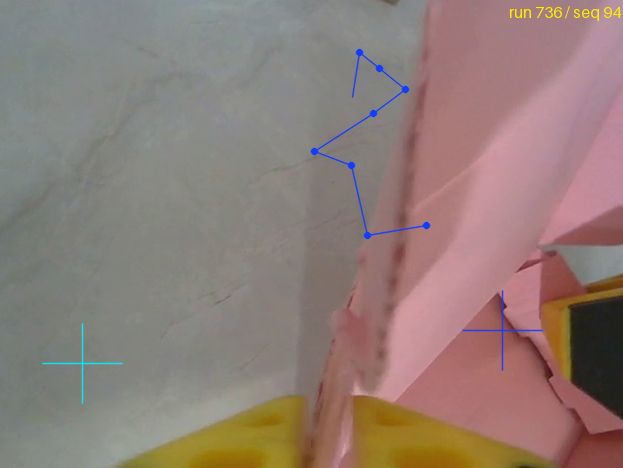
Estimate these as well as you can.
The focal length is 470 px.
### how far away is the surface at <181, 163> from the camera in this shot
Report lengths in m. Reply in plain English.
The surface at <181, 163> lies at roughly 0.199 m from the camera.

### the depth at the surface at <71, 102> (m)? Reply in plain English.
The camera sees the surface at <71, 102> at a depth of 0.188 m.

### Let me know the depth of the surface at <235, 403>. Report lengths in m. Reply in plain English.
The image puts the surface at <235, 403> at a depth of 0.178 m.

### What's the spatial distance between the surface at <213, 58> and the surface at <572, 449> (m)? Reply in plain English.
The direct distance between the surface at <213, 58> and the surface at <572, 449> works out to 0.275 m.

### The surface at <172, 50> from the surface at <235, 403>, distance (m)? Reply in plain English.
The direct distance between the surface at <172, 50> and the surface at <235, 403> works out to 0.158 m.

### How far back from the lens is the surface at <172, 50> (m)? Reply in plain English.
The z-distance from the camera to the surface at <172, 50> is 0.215 m.

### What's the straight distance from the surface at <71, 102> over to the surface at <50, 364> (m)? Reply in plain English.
The straight-line distance between the surface at <71, 102> and the surface at <50, 364> is 0.102 m.

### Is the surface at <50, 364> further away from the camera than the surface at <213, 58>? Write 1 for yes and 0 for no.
0

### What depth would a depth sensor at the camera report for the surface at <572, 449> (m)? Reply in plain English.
The surface at <572, 449> appears at a camera distance of 0.242 m.

